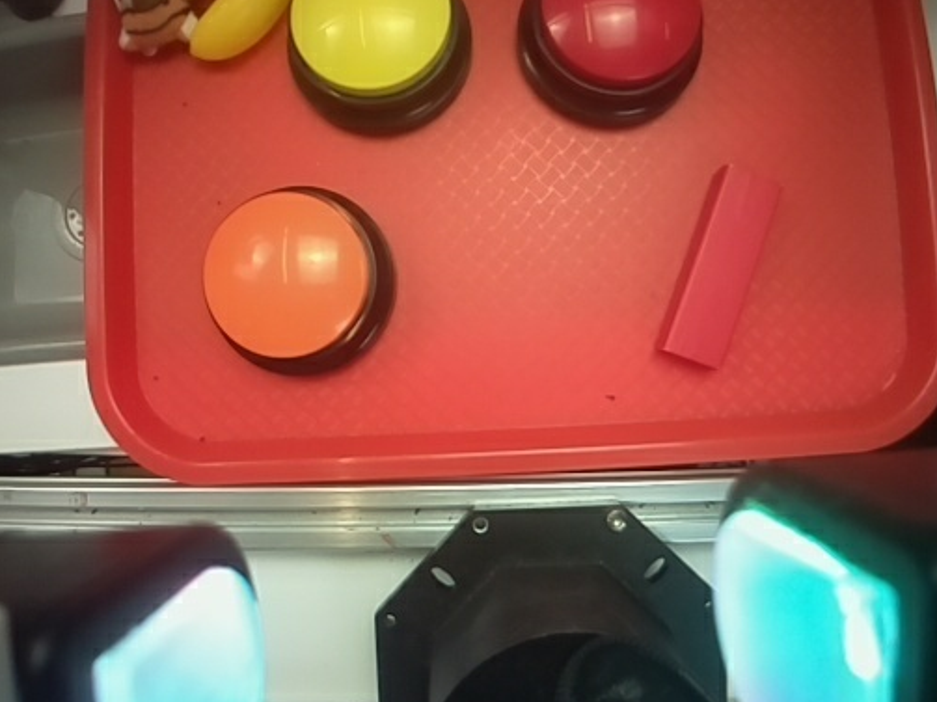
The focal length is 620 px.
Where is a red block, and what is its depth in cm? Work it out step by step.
Position in the image: (721, 265)
Edges: (690, 359), (754, 177)
Span in pixels = √((754 - 690)² + (359 - 177)²) = 193 px
True span ≈ 9.2 cm
Distance = focal length × true span / span in pixels = 620 × 9.2 / 193 = 29.6 cm
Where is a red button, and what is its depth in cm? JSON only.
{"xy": [613, 19], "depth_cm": 26.4}
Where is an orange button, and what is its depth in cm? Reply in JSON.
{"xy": [295, 274], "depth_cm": 26.6}
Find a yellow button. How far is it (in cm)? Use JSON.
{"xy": [373, 19], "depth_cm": 26.9}
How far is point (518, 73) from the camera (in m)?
0.300
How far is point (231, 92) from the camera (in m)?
0.302
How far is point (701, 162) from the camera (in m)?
0.298
